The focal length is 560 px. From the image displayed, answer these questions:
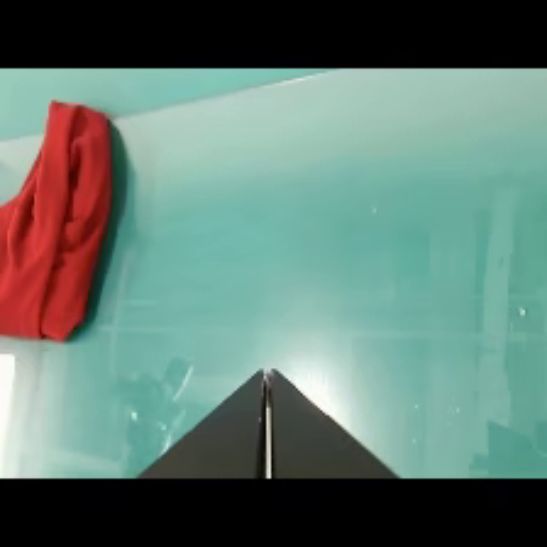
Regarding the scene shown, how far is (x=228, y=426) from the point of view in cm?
12.6

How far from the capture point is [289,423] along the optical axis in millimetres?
133

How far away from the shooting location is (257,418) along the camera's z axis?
13.1 centimetres

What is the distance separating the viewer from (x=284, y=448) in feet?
0.424

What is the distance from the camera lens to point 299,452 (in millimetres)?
119
